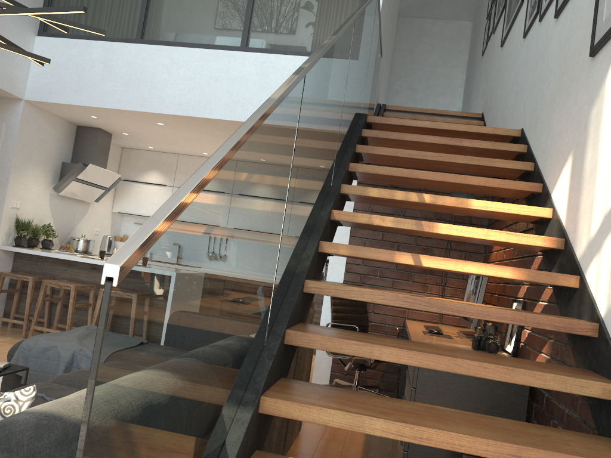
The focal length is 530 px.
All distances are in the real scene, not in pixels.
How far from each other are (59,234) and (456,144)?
5012 mm

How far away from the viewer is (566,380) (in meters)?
1.68

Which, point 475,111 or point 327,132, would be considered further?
point 475,111

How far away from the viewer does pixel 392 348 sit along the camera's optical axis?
1779mm

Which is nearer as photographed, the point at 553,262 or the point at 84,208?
the point at 553,262

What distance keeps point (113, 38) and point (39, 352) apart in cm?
363

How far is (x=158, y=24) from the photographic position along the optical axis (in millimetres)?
5468

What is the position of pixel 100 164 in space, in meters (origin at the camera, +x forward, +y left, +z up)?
(6.59, 2.55, 0.80)

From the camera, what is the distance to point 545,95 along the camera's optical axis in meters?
3.20

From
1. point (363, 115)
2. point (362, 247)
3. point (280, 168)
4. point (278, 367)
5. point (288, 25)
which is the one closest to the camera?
point (280, 168)

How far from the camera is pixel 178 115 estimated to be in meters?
5.30

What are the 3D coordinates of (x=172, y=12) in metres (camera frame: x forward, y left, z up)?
(5.45, 1.37, 2.24)

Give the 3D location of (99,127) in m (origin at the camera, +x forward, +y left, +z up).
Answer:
(6.48, 2.52, 1.24)

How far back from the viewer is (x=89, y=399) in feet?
2.41

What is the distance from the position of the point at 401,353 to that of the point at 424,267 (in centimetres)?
71

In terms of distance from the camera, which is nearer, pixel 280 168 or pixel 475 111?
pixel 280 168

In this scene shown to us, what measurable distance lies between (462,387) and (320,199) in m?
1.14

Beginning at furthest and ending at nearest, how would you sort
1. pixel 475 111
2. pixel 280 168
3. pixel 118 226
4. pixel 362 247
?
pixel 118 226
pixel 475 111
pixel 362 247
pixel 280 168

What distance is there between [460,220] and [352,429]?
139 inches

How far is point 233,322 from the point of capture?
1354mm

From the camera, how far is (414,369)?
8.56 ft

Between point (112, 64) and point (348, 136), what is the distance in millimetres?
3329

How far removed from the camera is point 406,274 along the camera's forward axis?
15.7ft
